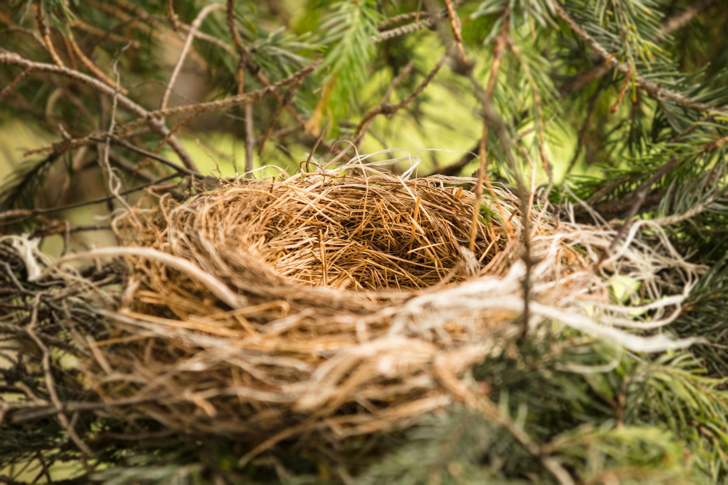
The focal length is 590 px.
What length does the nest cup interior have? No need to be exact.
about 3 in
What's the range from the camera to the nest cup interior? No need to be exact.
about 6 in
